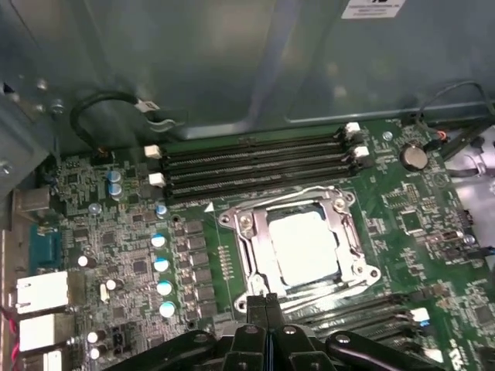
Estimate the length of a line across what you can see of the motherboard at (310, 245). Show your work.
Actual size ≈ 30.8 cm
Edge pixels: (31, 245), (479, 245)
Size in the image = 479 - 31 = 448 px
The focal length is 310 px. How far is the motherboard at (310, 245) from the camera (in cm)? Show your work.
Depth = focal length × actual size / size in the image = 310 × 30.8 / 448 = 21.3 cm
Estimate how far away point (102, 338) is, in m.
0.168
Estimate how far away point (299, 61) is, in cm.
17.1
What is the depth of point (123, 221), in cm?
19.7
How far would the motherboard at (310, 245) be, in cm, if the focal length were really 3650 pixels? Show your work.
Depth = focal length × actual size / size in the image = 3650 × 30.8 / 448 = 250.9 cm
